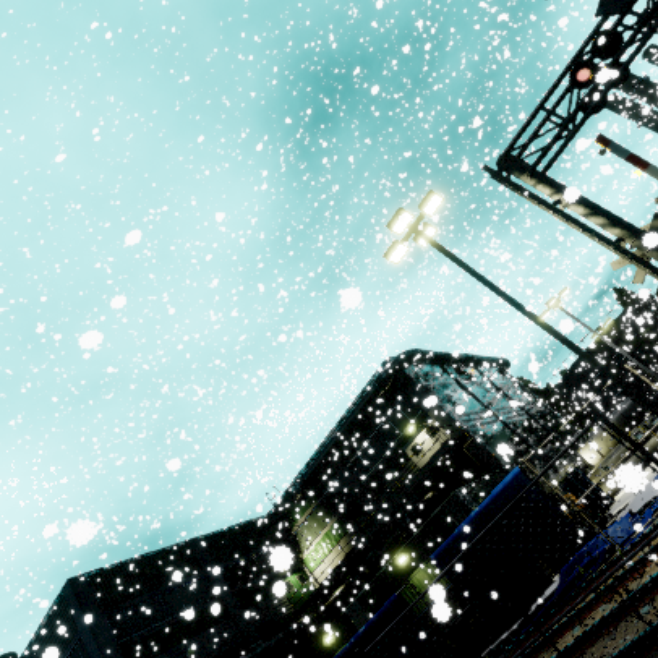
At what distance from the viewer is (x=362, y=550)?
34.5 metres

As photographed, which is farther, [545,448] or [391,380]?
[545,448]

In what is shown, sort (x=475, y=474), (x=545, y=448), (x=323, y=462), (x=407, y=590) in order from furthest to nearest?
(x=545, y=448) → (x=323, y=462) → (x=475, y=474) → (x=407, y=590)

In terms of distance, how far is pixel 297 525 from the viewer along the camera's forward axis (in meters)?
37.7

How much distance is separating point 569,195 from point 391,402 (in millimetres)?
32004

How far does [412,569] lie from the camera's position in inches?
976

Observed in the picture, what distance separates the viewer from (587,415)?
6812 centimetres

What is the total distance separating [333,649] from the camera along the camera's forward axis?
88.1 feet

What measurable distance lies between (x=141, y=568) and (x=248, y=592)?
284 inches

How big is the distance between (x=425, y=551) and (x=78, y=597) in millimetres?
17954

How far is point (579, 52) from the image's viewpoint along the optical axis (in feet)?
45.3

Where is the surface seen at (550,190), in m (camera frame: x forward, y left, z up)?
(14.19, -5.90, 3.69)

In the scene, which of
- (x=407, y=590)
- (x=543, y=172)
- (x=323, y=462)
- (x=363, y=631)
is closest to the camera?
(x=543, y=172)

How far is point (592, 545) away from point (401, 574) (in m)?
12.4

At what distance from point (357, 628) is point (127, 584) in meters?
13.1

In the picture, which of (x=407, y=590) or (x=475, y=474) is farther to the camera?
(x=475, y=474)

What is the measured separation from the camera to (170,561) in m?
31.5

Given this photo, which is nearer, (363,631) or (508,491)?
(508,491)

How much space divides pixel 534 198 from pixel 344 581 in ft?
99.7

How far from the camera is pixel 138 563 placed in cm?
3013

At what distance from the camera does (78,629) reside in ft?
84.9

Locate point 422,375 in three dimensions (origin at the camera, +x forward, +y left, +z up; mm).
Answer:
(36895, -6529, -3319)

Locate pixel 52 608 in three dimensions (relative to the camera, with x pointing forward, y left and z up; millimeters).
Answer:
(27531, 15117, -15294)
